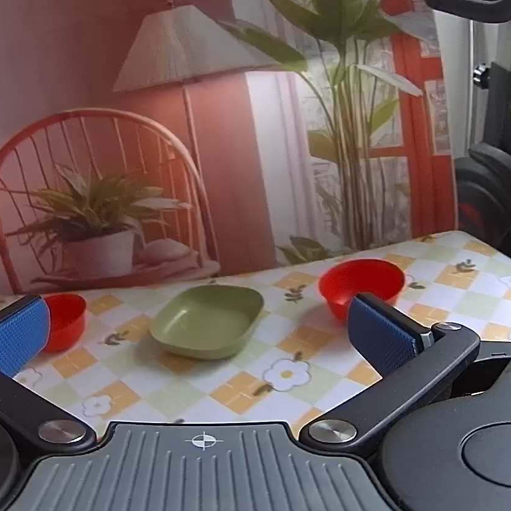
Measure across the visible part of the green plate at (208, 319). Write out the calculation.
Real size ≈ 14.7 cm
Edge pixels: (153, 317), (254, 326)
Size in the image = √((254 - 153)² + (326 - 317)²) = 101 px
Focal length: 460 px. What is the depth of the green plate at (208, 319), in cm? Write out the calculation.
Distance from the camera = focal length · real size / size in the image = 460 · 14.7 / 101 = 67.0 cm
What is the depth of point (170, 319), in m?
0.67
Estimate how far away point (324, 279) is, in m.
0.62
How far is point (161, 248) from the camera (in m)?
0.91
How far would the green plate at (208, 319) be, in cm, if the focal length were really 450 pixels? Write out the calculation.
Distance from the camera = focal length · real size / size in the image = 450 · 14.7 / 101 = 65.5 cm
